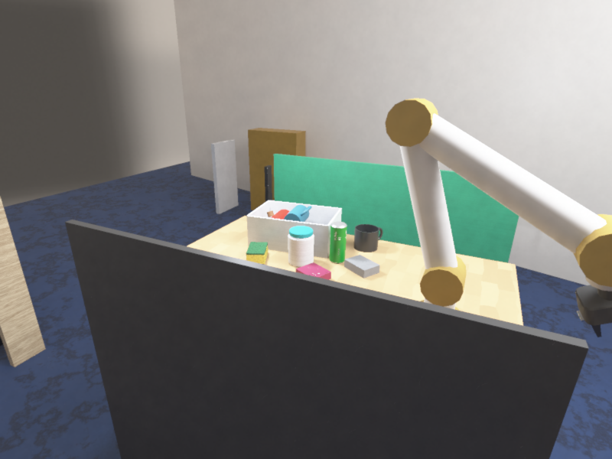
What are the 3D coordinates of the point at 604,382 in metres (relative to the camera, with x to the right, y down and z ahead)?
(1.527, 0.780, 1.901)

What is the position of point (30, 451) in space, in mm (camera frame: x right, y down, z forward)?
(-1111, 898, 1502)

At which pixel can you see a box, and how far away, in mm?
(362, 266), 1163 mm

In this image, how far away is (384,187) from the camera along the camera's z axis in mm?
1661

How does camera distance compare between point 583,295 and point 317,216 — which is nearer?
point 583,295

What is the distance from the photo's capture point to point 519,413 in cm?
58.9

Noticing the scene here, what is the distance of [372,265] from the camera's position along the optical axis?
1169 millimetres

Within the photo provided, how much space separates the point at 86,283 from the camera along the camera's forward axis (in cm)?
99.6

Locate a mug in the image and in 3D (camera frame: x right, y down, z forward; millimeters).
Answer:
(366, 239), at (214, 34, 1311)

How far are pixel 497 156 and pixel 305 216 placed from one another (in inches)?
30.54

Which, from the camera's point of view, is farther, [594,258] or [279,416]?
[279,416]

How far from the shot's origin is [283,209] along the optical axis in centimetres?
142.9

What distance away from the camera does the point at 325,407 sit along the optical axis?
0.767 m

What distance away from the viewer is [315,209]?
1.444 meters

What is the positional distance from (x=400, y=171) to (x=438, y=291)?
2.815ft

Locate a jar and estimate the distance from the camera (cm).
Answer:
(301, 245), 118.1 cm

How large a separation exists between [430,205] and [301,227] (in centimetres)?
50.4

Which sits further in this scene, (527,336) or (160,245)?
(160,245)

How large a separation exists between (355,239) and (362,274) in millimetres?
219

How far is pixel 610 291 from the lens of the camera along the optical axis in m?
0.652
